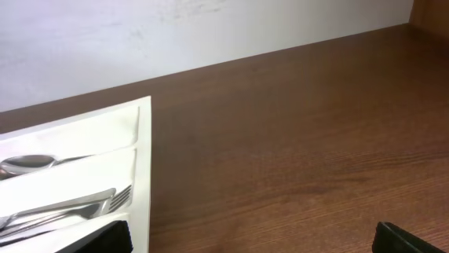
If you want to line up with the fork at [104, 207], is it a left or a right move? left
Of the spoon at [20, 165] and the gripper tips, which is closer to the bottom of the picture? the gripper tips
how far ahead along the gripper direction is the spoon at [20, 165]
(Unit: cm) 23.6
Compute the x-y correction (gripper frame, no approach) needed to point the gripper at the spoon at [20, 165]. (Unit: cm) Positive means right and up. -32.6, -10.9
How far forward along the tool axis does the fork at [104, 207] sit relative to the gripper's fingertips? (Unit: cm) 16.7
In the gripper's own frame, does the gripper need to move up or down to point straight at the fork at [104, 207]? down
